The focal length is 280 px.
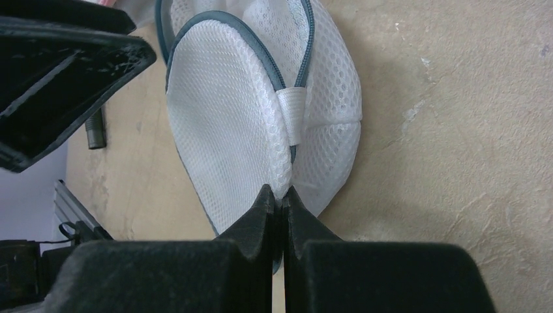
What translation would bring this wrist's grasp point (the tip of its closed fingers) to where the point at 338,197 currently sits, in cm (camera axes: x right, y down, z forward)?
(3.7, 0.8, 2.9)

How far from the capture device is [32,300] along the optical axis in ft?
1.198

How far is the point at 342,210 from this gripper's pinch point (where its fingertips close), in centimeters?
5.0

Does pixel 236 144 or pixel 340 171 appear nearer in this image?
pixel 340 171

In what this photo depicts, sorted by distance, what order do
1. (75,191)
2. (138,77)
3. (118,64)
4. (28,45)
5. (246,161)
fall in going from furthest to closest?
1. (75,191)
2. (138,77)
3. (246,161)
4. (118,64)
5. (28,45)

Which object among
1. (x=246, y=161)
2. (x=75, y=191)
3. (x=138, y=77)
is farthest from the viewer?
(x=75, y=191)

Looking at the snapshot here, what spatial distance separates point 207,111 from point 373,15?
0.119 metres

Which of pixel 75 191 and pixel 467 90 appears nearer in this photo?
pixel 467 90

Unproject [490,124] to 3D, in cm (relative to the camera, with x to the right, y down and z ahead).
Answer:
(9.5, -1.7, 12.8)

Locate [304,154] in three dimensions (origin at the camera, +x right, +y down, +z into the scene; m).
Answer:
(0.011, -0.004, 0.141)

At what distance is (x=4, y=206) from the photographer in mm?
577

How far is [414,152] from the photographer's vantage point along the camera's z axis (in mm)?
150

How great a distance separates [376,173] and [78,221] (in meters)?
0.558

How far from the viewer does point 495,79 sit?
0.416 ft

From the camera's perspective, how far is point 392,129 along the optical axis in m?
0.157

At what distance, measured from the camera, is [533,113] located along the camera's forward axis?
0.119 metres

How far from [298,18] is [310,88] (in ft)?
0.102

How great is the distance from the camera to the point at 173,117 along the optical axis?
214 mm

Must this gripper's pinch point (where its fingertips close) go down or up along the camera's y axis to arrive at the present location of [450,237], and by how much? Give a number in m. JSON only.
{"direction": "down", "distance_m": 0.022}

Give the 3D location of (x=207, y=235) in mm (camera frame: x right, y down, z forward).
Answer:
(-71, 70, 268)

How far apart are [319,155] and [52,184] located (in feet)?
2.373

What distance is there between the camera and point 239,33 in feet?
0.429

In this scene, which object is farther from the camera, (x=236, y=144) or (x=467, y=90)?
(x=236, y=144)

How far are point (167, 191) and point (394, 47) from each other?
0.879ft

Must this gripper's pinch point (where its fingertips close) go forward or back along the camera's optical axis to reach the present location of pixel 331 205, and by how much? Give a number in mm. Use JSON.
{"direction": "forward", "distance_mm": 32}

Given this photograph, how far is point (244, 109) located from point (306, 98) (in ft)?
0.149

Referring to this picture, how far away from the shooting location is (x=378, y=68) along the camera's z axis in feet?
0.532
